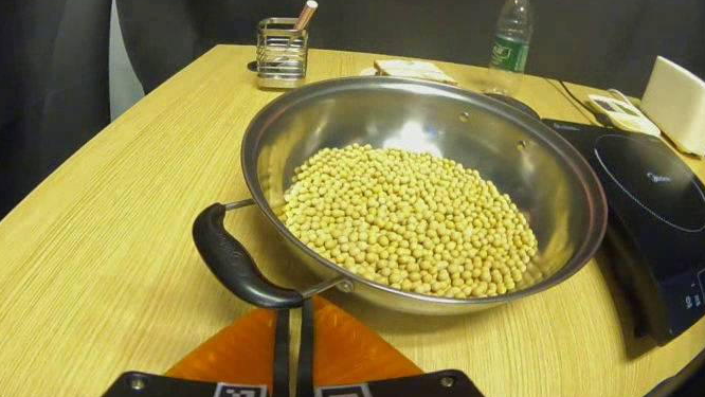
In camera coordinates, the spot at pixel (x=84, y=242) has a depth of 21.1 centimeters.
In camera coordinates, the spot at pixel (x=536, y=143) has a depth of 31.0 centimeters.
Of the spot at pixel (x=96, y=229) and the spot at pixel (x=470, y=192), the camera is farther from the spot at pixel (x=470, y=192).
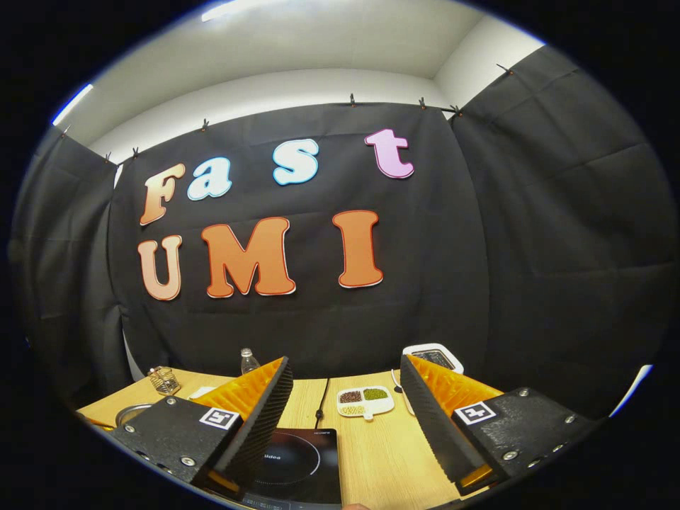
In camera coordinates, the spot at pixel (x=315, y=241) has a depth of 82.6 centimeters.
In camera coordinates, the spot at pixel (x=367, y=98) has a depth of 101.5 centimeters.
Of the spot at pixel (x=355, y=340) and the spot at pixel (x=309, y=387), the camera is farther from the spot at pixel (x=355, y=340).
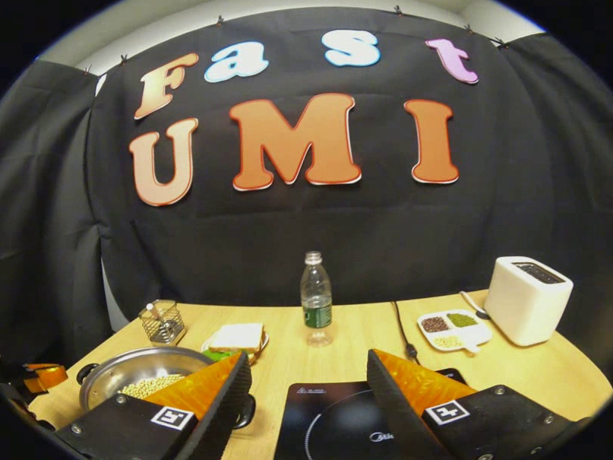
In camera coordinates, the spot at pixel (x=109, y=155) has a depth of 72.0 centimeters.
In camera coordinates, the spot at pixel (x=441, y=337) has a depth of 41.8 centimeters.
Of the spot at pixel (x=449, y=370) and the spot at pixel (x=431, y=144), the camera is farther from the spot at pixel (x=431, y=144).
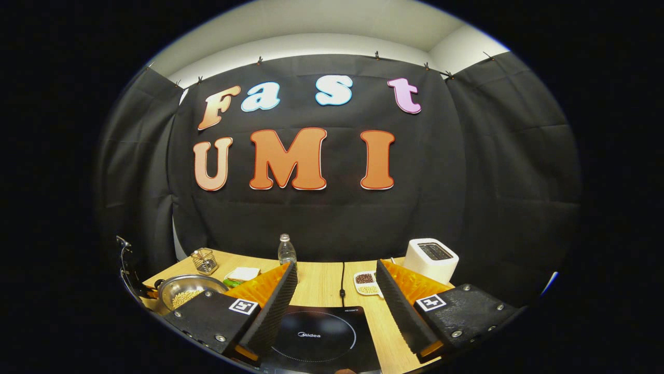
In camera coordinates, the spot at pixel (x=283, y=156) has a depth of 72.5 centimeters.
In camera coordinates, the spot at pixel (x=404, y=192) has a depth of 75.3 centimeters.
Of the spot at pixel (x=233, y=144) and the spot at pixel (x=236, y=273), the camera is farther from the spot at pixel (x=233, y=144).
